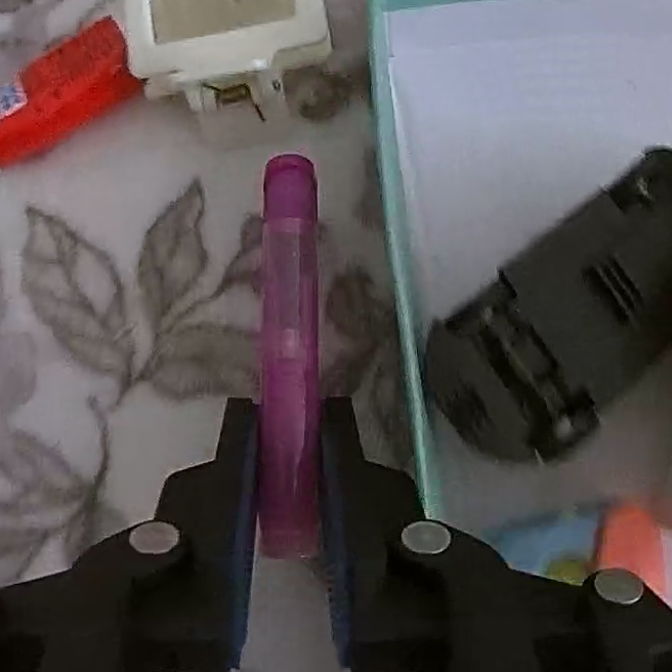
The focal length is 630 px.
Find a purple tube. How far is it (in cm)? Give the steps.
Pixel: (290, 338)
Edges: (289, 154), (289, 558)
Span in the image = 558 − 154 = 404 px
Actual span ≈ 8.3 cm
Depth = focal length × actual span / span in the image = 630 × 8.3 / 404 = 12.9 cm
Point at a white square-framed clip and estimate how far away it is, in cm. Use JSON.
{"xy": [226, 30], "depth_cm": 14.9}
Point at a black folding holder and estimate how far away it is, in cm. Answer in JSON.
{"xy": [565, 308], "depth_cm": 10.9}
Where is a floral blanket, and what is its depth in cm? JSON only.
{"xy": [83, 317], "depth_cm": 15.4}
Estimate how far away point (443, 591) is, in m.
0.066
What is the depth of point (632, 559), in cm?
9.3
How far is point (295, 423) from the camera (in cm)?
11.2
